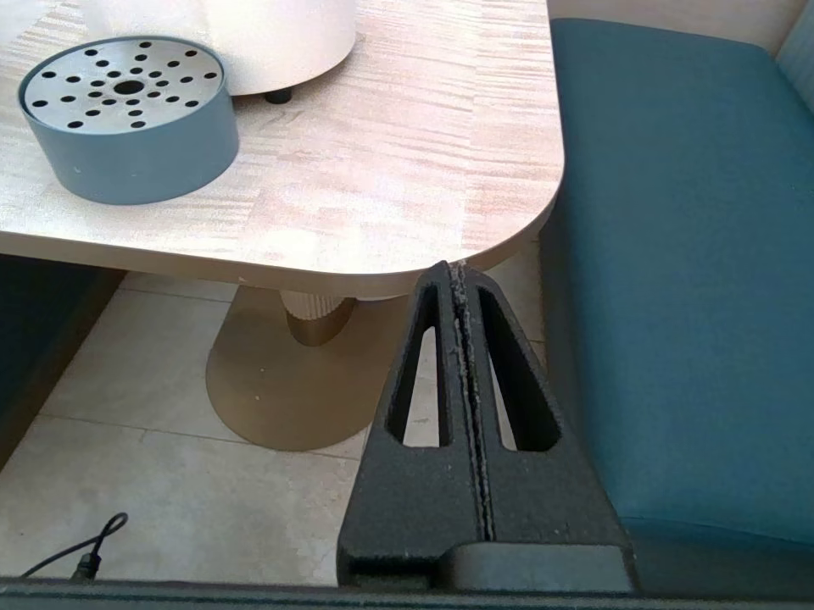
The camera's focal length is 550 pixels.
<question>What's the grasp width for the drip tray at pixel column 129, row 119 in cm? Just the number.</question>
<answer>11.2</answer>
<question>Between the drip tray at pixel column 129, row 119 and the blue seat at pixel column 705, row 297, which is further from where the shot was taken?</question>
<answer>blue seat</answer>
